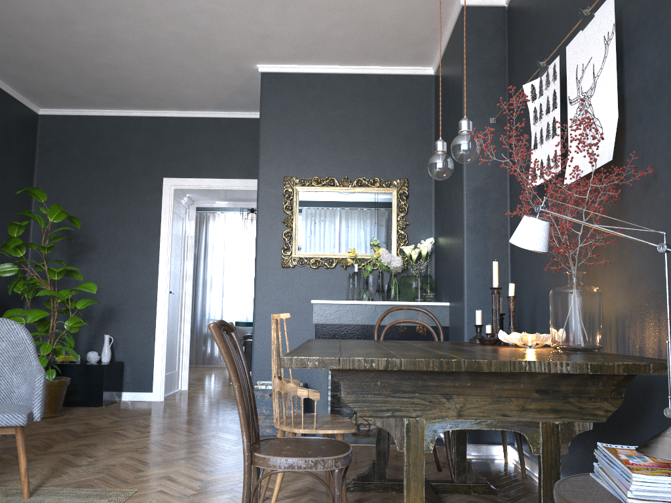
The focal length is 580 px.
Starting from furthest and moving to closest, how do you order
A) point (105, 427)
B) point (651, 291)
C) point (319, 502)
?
1. point (105, 427)
2. point (319, 502)
3. point (651, 291)

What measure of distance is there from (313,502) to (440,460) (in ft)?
3.71

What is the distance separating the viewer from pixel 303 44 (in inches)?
181

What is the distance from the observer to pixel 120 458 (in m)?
3.39

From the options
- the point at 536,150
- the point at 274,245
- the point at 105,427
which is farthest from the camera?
the point at 274,245

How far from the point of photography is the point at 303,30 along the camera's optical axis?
438cm

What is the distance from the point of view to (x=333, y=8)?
13.4 feet

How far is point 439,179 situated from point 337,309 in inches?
75.1

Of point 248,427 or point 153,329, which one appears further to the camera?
point 153,329

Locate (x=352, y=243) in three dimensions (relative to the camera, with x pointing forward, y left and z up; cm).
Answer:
(483, -14, 15)

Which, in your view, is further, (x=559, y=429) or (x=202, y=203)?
(x=202, y=203)

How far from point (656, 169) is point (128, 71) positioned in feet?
14.8

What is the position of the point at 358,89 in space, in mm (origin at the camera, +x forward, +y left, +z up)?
(4990, -200, 1473)

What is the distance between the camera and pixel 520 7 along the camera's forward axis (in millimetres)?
3609

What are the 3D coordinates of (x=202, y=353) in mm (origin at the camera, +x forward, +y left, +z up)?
(10383, 2383, -1655)

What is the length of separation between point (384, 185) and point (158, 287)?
8.56ft

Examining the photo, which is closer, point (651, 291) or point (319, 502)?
point (651, 291)

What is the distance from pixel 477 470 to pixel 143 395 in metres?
3.73

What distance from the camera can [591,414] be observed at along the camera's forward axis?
1668mm

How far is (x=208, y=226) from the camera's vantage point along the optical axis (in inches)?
420

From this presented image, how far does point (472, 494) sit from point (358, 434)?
152cm

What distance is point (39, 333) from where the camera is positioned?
466 centimetres

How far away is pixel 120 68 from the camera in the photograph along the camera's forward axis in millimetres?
5102
